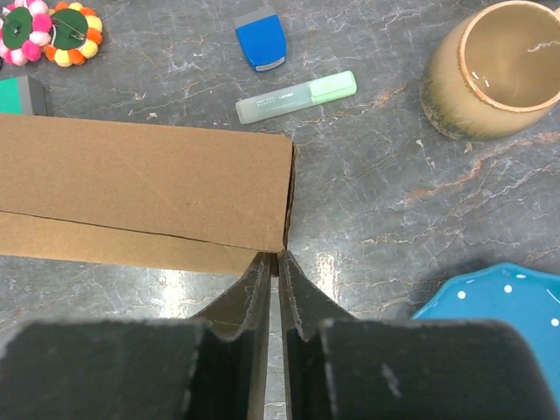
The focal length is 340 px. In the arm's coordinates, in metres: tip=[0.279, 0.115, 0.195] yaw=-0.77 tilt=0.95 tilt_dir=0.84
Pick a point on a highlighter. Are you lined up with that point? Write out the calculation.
Highlighter: pixel (325, 89)
Where the gripper would land if lowered vertically: (285, 248)
Offset right in the image ≈ 0.039 m
Offset up in the image ≈ 0.149 m
Image right, in the arm's axes = (cos(yaw), sin(yaw)) = (cos(-0.77), sin(-0.77)) = (0.718, -0.696)
Image up, in the arm's axes = (-sin(yaw), cos(yaw)) = (0.696, 0.718)
Move = offset right × image right + offset up × image up = 0.039 × (0.718, -0.696) + 0.149 × (0.696, 0.718) = (0.132, 0.080) m
Goal = tip + move = (0.279, 0.115) + (0.132, 0.080) = (0.411, 0.195) m
Distance to move = √(0.132² + 0.080²) = 0.154 m
Lined up (within 0.02 m)? 0.154 ≥ 0.02, so no
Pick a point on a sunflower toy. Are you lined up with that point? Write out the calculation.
Sunflower toy: pixel (76, 31)
Where the gripper would land if lowered vertically: (285, 248)
Offset right in the image ≈ -0.203 m
Offset up in the image ≈ 0.212 m
Image right, in the arm's axes = (cos(yaw), sin(yaw)) = (cos(-0.77), sin(-0.77)) = (0.718, -0.696)
Image up, in the arm's axes = (-sin(yaw), cos(yaw)) = (0.696, 0.718)
Move = offset right × image right + offset up × image up = -0.203 × (0.718, -0.696) + 0.212 × (0.696, 0.718) = (0.002, 0.294) m
Goal = tip + move = (0.279, 0.115) + (0.002, 0.294) = (0.281, 0.409) m
Distance to move = √(0.002² + 0.294²) = 0.294 m
Lined up (within 0.02 m)? 0.294 ≥ 0.02, so no
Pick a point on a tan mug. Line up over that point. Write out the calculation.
Tan mug: pixel (491, 79)
Where the gripper would land if lowered vertically: (285, 248)
Offset right in the image ≈ 0.193 m
Offset up in the image ≈ 0.156 m
Image right, in the arm's axes = (cos(yaw), sin(yaw)) = (cos(-0.77), sin(-0.77)) = (0.718, -0.696)
Image up, in the arm's axes = (-sin(yaw), cos(yaw)) = (0.696, 0.718)
Move = offset right × image right + offset up × image up = 0.193 × (0.718, -0.696) + 0.156 × (0.696, 0.718) = (0.247, -0.022) m
Goal = tip + move = (0.279, 0.115) + (0.247, -0.022) = (0.526, 0.093) m
Distance to move = √(0.247² + (-0.022)²) = 0.248 m
Lined up already (within 0.02 m)? 0.248 ≥ 0.02, so no
